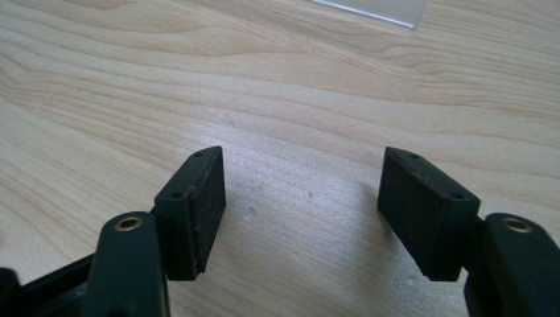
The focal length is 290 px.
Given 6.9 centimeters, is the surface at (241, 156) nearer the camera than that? No.
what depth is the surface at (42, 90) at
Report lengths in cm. 14.5 centimeters.
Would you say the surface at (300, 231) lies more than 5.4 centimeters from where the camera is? Yes.
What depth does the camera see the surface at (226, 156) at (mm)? 127 millimeters.
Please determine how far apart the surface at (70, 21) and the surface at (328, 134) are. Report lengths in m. 0.168 meters.
